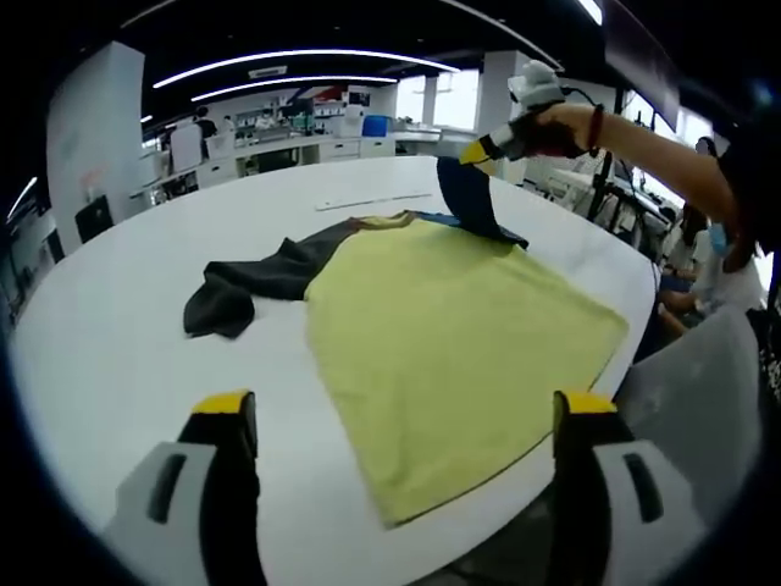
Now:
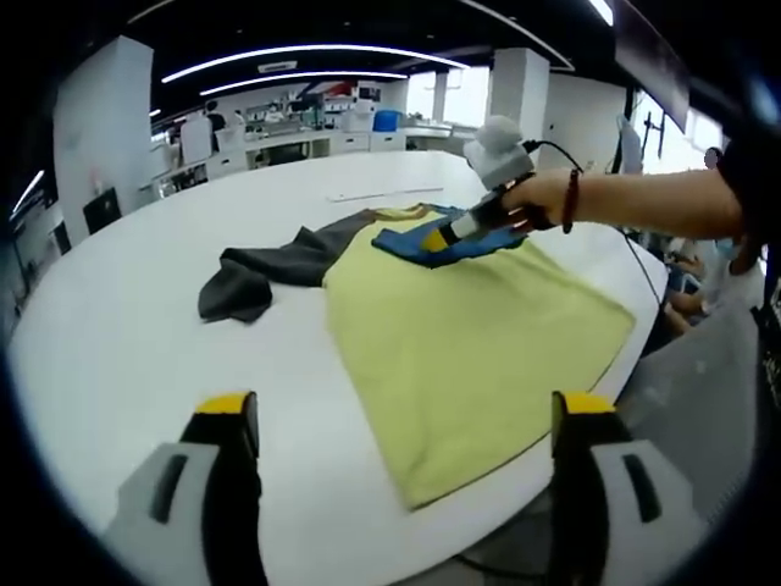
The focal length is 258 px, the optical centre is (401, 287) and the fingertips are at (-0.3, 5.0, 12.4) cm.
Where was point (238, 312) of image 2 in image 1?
[221, 327]
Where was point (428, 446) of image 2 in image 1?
[410, 462]
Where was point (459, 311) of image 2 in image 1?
[444, 323]
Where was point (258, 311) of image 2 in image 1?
[240, 326]
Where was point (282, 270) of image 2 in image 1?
[265, 283]
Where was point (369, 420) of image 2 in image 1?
[348, 437]
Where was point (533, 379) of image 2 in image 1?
[521, 391]
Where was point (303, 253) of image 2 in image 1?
[285, 265]
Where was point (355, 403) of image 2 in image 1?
[335, 419]
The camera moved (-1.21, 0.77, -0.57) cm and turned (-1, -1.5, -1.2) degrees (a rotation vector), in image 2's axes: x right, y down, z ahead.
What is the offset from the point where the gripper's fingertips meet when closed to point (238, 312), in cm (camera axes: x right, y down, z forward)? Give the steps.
In image 1: (221, 327)
Lens distortion: too large to triangulate
Depth ≈ 24.8 cm
Right of the camera ≈ -18.4 cm
Down from the camera ≈ 2.8 cm
From the fingertips = (right, down, depth) - fingertips = (-18.4, 2.8, 24.8) - (-0.3, 5.0, 12.4) = (-18.1, -2.2, 12.4) cm
Between the fingers? no
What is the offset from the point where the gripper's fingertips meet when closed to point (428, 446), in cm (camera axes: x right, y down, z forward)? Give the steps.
In image 1: (410, 462)
Lens distortion: too large to triangulate
Depth ≈ 15.8 cm
Right of the camera ≈ 2.0 cm
Down from the camera ≈ 11.3 cm
From the fingertips = (right, down, depth) - fingertips = (2.0, 11.3, 15.8) - (-0.3, 5.0, 12.4) = (2.3, 6.3, 3.4) cm
Between the fingers? no
